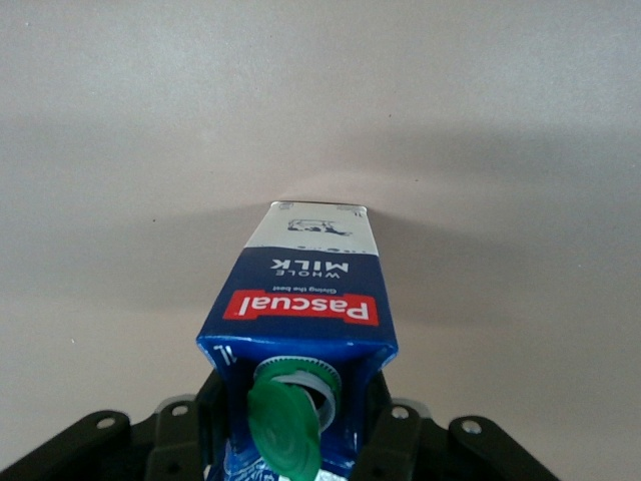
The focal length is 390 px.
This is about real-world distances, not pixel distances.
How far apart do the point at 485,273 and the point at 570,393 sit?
0.155m

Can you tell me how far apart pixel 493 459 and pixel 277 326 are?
0.244ft

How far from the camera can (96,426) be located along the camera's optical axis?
0.104 m

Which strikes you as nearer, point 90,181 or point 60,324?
point 90,181

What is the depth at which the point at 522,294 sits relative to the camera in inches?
13.03

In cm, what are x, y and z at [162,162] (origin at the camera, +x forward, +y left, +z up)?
(30.8, 12.8, 6.5)

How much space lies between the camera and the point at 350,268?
186 mm

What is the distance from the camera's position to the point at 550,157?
293mm

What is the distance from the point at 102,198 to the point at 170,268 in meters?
0.079

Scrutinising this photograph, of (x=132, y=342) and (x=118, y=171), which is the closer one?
(x=118, y=171)

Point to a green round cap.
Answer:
(286, 429)

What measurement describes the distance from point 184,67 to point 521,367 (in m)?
0.381

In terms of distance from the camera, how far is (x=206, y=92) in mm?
289

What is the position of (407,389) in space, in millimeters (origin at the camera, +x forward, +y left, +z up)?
(369, -80, -138)

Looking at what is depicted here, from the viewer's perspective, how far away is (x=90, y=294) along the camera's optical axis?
1.151 feet

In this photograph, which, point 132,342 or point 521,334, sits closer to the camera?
point 521,334

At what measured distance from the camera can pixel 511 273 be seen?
32.5 cm

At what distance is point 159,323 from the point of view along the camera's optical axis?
14.08 inches
